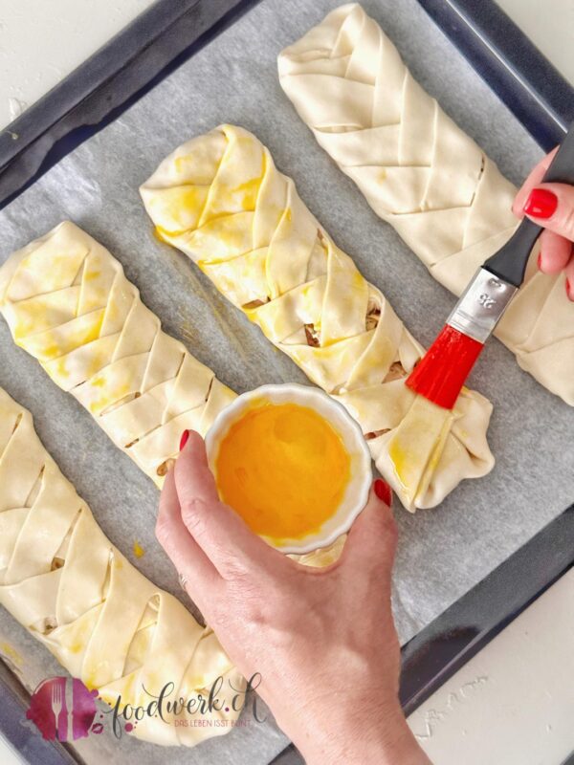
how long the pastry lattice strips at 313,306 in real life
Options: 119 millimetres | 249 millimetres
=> 249 millimetres
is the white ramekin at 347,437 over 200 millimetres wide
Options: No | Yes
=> No
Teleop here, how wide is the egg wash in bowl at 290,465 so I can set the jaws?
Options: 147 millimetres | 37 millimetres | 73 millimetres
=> 73 millimetres
